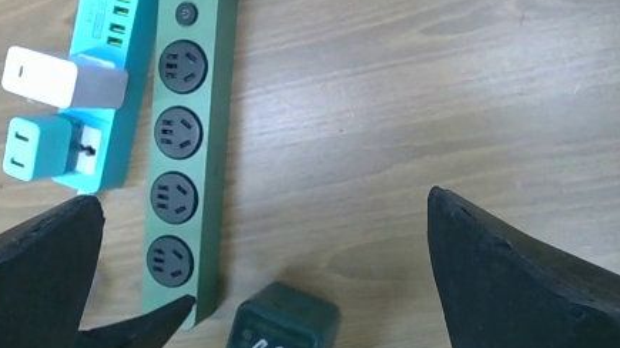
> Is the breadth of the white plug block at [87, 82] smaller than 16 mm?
no
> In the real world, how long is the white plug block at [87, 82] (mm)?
76
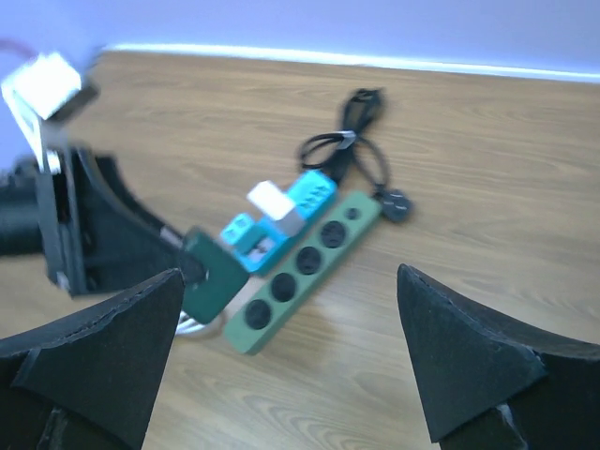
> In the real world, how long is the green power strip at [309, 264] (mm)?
248
